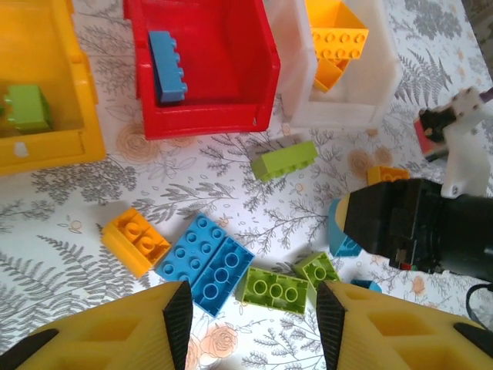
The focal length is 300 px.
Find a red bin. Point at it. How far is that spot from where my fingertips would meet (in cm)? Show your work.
Where the fingertips would meet: at (254, 295), depth ≈ 9.4 cm
Red bin: at (201, 124), depth ≈ 27.3 cm
Forward = object depth - fingertip depth = 27.3 - 9.4 = 17.9 cm
Right of the fingertips ≈ -4.5 cm
Down from the fingertips ≈ -9.0 cm
Straight-line distance = √(forward² + right² + down²) = √(17.9² + (-4.5)² + (-9.0)²) = 20.5 cm
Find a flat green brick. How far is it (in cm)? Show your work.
Pixel: (271, 289)
Edge pixels: (239, 282), (306, 299)
Size in the image = √((306 - 239)² + (299 - 282)²) = 69 px
Real size ≈ 6.7 cm
Distance = focal length × real size / size in the image = 300 × 6.7 / 69 = 29.1 cm
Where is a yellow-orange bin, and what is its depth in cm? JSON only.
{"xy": [46, 150], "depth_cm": 22.3}
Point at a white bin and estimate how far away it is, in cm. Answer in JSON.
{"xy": [339, 115], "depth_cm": 33.0}
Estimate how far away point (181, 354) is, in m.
0.082
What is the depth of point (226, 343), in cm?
27.1
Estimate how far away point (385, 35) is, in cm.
33.0
